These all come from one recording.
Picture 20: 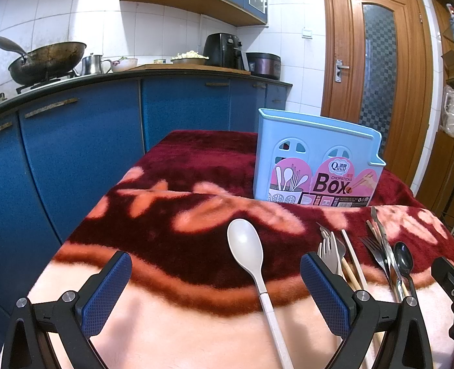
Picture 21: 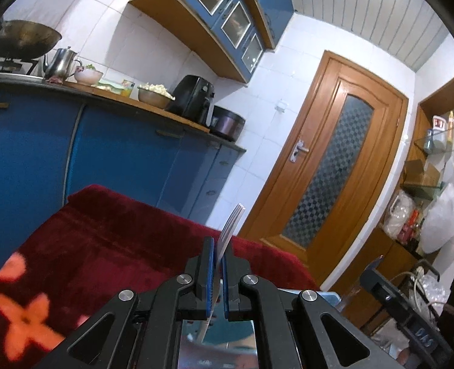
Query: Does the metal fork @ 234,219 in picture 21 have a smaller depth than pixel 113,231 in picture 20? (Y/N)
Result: Y
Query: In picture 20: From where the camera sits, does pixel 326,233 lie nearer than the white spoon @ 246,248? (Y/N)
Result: N
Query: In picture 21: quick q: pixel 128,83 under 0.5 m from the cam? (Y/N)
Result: N
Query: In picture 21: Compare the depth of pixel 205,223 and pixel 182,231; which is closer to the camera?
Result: pixel 182,231
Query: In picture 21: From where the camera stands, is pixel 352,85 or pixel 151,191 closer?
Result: pixel 151,191
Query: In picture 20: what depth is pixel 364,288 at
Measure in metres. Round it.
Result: 0.12 m
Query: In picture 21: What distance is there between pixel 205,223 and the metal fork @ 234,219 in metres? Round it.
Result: 1.57 m
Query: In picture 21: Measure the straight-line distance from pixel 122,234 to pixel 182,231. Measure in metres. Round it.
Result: 0.13 m
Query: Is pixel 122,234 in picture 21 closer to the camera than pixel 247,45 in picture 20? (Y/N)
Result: Y
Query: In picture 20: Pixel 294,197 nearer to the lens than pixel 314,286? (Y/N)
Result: N
